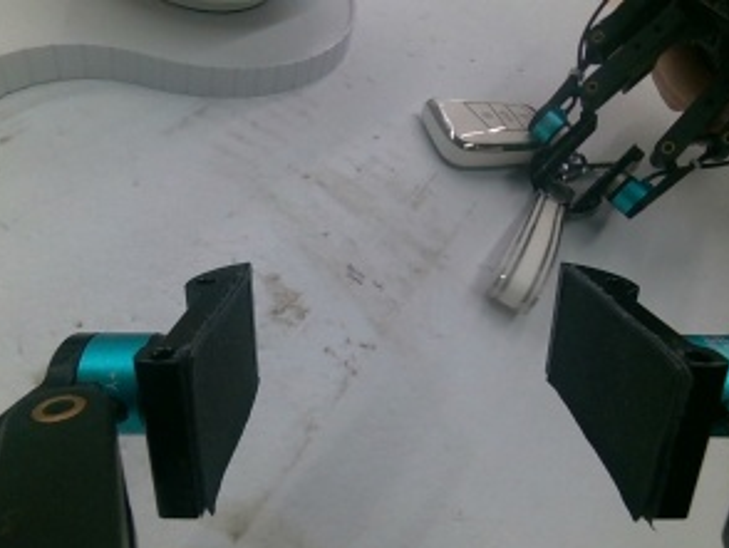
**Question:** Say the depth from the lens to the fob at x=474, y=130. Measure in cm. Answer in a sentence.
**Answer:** The camera is separated from the fob at x=474, y=130 by 26.0 cm.

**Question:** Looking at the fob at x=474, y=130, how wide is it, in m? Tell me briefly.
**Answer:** The fob at x=474, y=130 has a width of 0.050 m.

